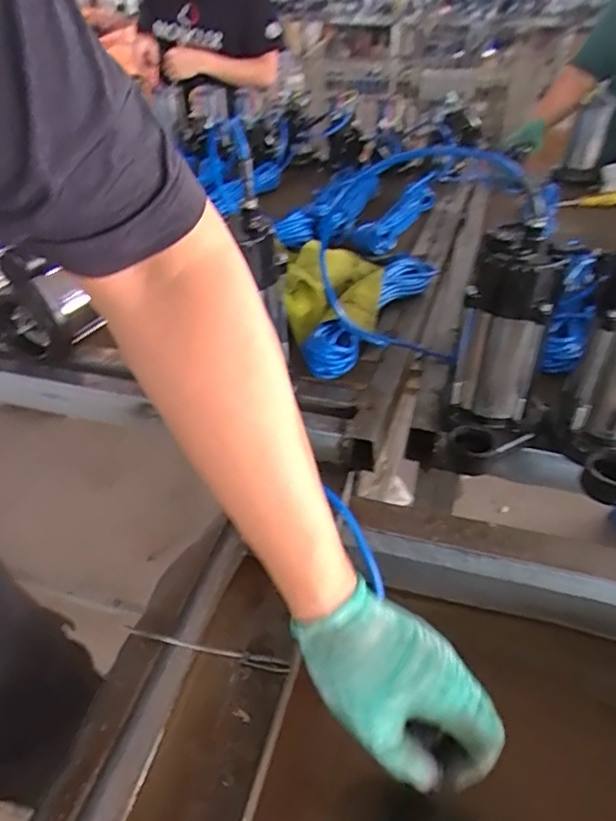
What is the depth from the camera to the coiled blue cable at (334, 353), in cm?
81.4
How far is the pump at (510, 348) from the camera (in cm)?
64.0
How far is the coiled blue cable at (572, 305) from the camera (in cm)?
84.7
